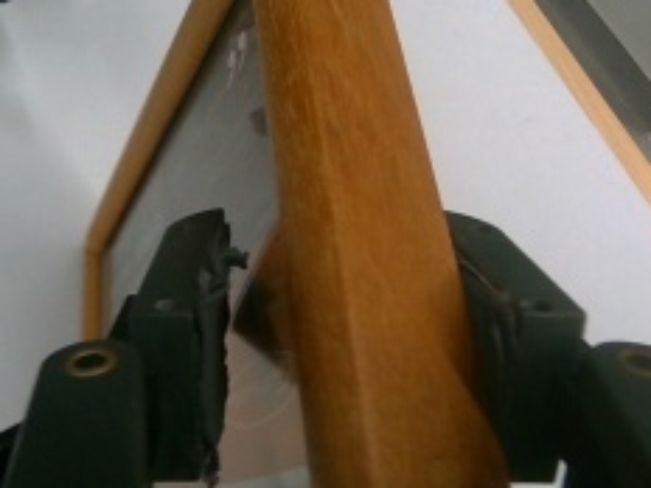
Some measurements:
Prompt: What depth does the camera see pixel <110, 416> at? Answer in a sentence.
Response: That's 62 millimeters.

Prompt: distance camera pixel <304, 251>
Answer in a sentence.
Response: I'd estimate 81 millimeters.

Prompt: Would you say pixel <514, 88> lies more than 800 millimeters from where the camera is?
Response: No

Prompt: How far off is pixel <324, 329> from whoever took this picture? Tell me briefly.
Response: Roughly 77 millimeters.

Prompt: How far is pixel <324, 329> to pixel <110, 416>? Tell me briefly.
Response: ~27 millimeters

Prompt: Pixel <517, 105> closer than pixel <402, 452>?
Response: No

Prompt: Does pixel <596, 416> fall at a range of less than 43 millimeters from the camera?
Response: No

